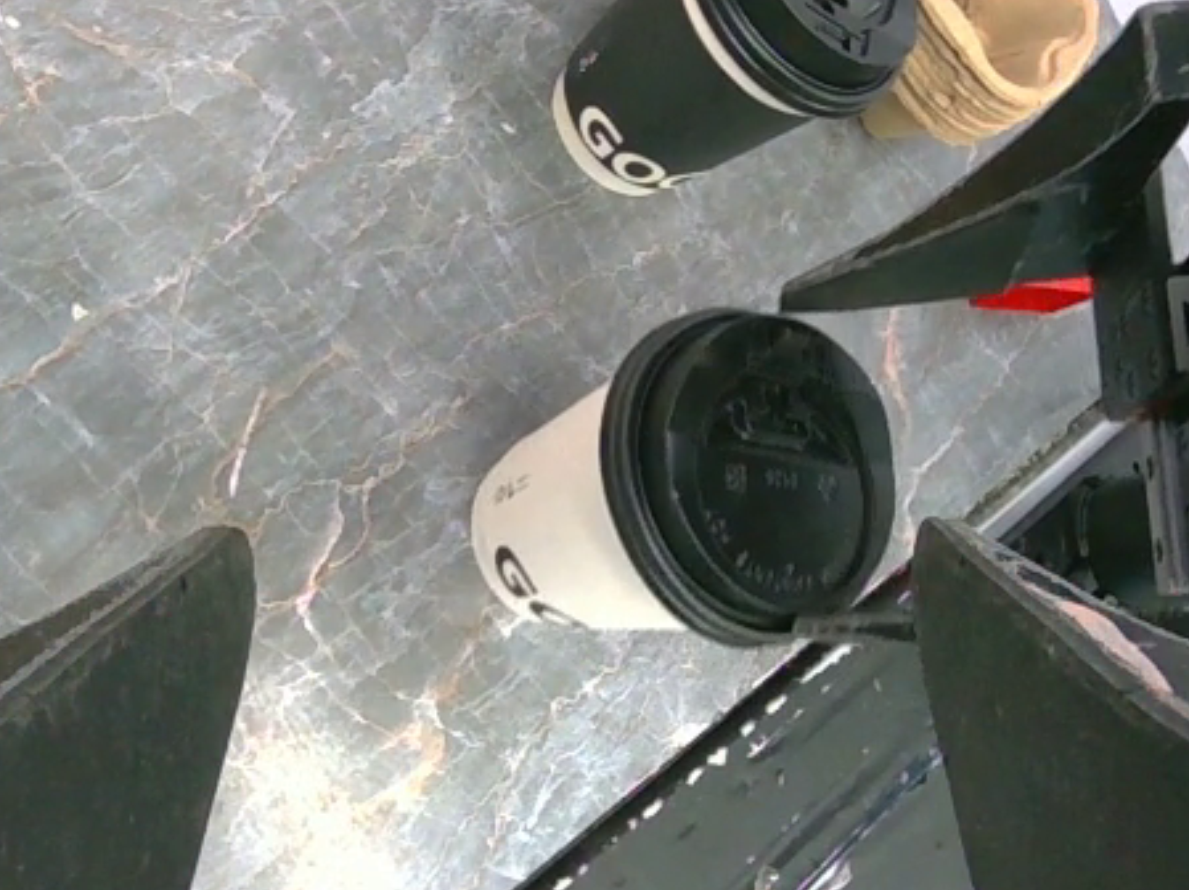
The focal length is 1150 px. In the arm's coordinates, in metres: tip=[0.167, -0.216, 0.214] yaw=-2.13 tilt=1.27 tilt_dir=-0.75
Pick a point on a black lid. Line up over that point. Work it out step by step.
Black lid: at (766, 446)
Going straight down, the gripper lands at: (188, 683)
Offset right in the image ≈ 0.109 m
Offset up in the image ≈ 0.054 m
Image right, in the arm's axes = (cos(yaw), sin(yaw)) = (cos(-2.13), sin(-2.13)) = (-0.531, -0.848)
Image up, in the arm's axes = (-sin(yaw), cos(yaw)) = (0.848, -0.531)
Move = offset right * image right + offset up * image up = 0.109 * (-0.531, -0.848) + 0.054 * (0.848, -0.531) = (-0.012, -0.121) m
New position = tip + move = (0.167, -0.216) + (-0.012, -0.121) = (0.155, -0.337) m
Length of the move = sqrt((-0.012)^2 + (-0.121)^2) = 0.122 m
Lined up before the move (within 0.02 m)? 0.122 >= 0.02, so no
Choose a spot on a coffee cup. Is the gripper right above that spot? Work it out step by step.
Coffee cup: at (687, 509)
Going straight down, the gripper lands at: (188, 683)
Offset right in the image ≈ 0.084 m
Offset up in the image ≈ 0.035 m
Image right, in the arm's axes = (cos(yaw), sin(yaw)) = (cos(-2.13), sin(-2.13)) = (-0.531, -0.848)
Image up, in the arm's axes = (-sin(yaw), cos(yaw)) = (0.848, -0.531)
Move = offset right * image right + offset up * image up = 0.084 * (-0.531, -0.848) + 0.035 * (0.848, -0.531) = (-0.015, -0.090) m
New position = tip + move = (0.167, -0.216) + (-0.015, -0.090) = (0.152, -0.306) m
Length of the move = sqrt((-0.015)^2 + (-0.090)^2) = 0.091 m
Lined up (within 0.02 m)? 0.091 >= 0.02, so no
